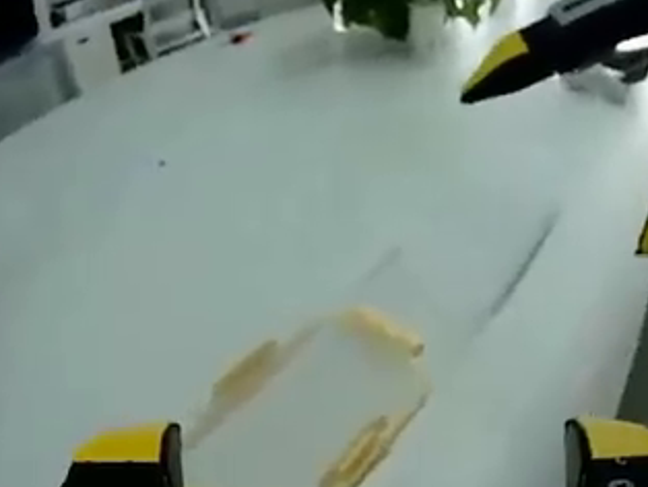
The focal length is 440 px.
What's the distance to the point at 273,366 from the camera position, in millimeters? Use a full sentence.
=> The camera sees the point at 273,366 at a depth of 314 mm.
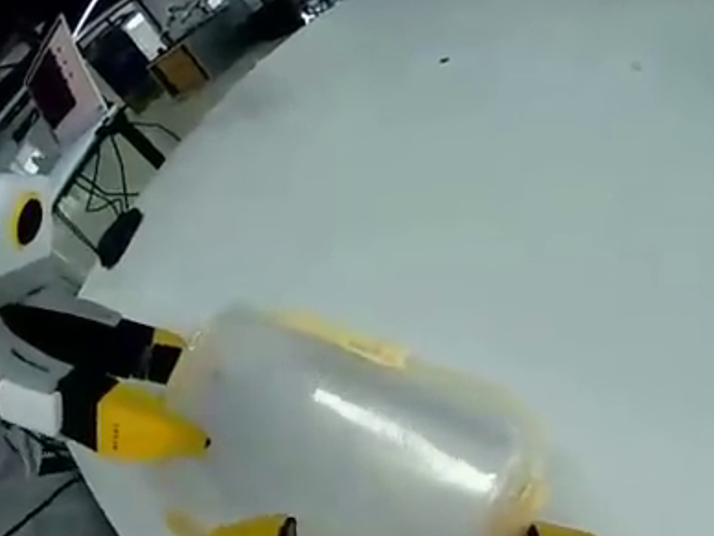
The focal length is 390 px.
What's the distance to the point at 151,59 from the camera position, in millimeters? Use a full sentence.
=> The camera sees the point at 151,59 at a depth of 4249 mm.
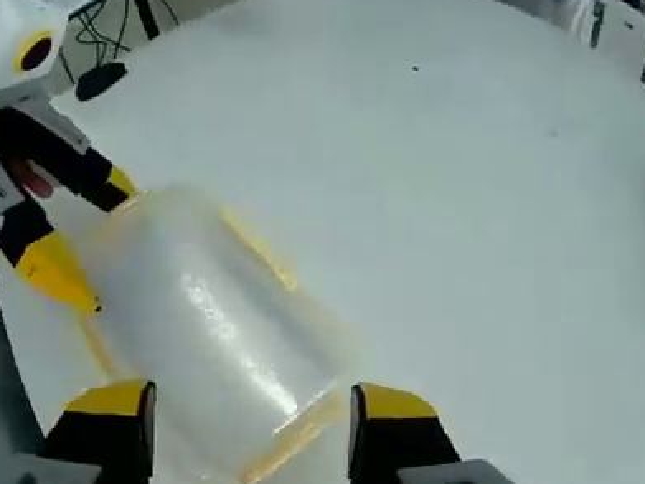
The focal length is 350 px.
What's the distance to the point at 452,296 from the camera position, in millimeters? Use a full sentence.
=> The camera sees the point at 452,296 at a depth of 253 mm.
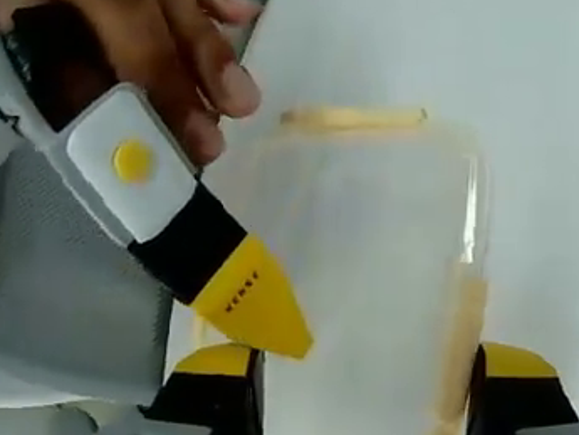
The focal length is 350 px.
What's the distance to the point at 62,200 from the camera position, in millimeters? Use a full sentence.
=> The camera sees the point at 62,200 at a depth of 254 mm.
